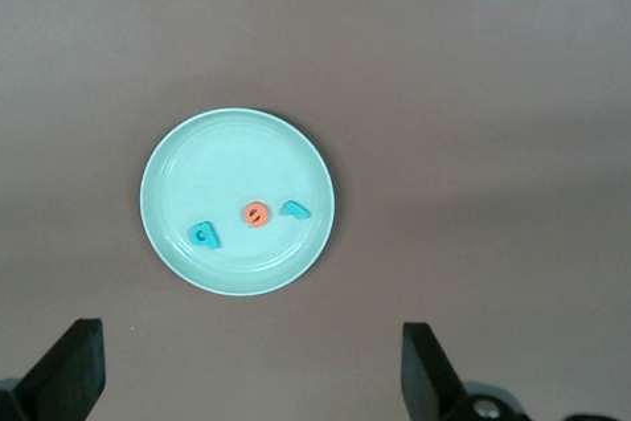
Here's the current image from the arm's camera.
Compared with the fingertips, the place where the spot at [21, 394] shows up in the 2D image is lower.
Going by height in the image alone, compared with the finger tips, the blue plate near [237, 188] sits higher.
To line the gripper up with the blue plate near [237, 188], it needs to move 4.2 cm to the left.
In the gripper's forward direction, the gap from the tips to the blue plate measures 37.2 cm.
